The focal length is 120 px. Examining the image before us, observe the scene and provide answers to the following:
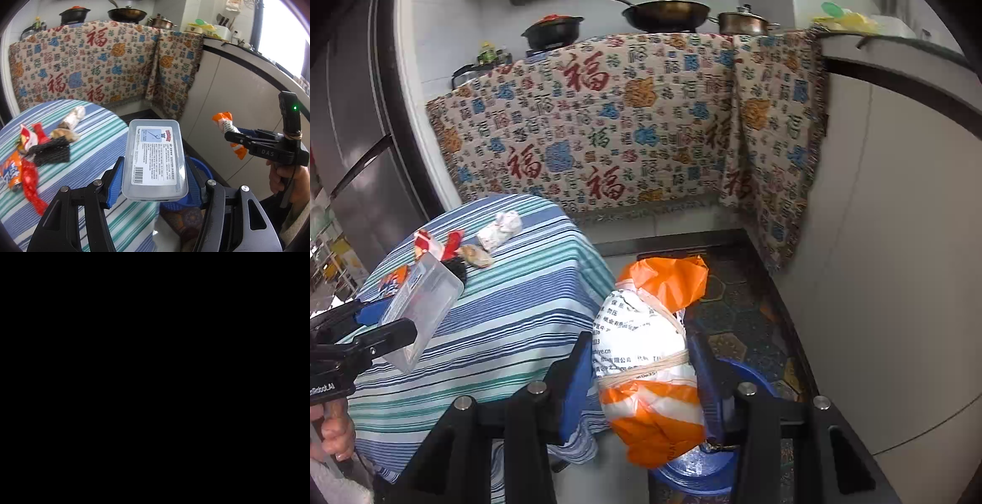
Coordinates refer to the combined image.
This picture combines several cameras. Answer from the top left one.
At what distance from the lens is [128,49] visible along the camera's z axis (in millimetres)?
607

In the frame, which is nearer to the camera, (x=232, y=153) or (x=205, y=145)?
(x=232, y=153)

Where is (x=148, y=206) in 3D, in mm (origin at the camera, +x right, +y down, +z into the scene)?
(-9, 147, 190)

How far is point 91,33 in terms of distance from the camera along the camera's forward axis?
1.357 feet

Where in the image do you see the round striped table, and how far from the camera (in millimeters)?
[93, 151], 258 millimeters

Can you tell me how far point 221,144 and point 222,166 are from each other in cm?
15.1

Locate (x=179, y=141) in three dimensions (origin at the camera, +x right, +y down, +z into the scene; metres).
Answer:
(0.028, 0.015, 0.125)

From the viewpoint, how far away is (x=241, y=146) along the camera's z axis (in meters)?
0.183

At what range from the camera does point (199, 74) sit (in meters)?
0.612

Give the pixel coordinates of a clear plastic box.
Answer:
(155,155)

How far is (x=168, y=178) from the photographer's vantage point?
10.0 centimetres

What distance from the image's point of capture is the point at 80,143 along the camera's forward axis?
10.37 inches

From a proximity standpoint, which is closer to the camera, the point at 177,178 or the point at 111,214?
the point at 177,178

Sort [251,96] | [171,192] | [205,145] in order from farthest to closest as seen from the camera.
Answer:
[205,145] → [251,96] → [171,192]

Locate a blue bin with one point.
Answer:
(205, 168)

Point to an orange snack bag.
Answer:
(9, 172)

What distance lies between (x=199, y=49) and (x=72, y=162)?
2.426ft

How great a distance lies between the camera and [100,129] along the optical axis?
32.0 cm

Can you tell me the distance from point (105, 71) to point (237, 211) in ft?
2.567

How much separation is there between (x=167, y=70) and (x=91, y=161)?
690mm

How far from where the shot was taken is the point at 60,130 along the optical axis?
0.245 meters
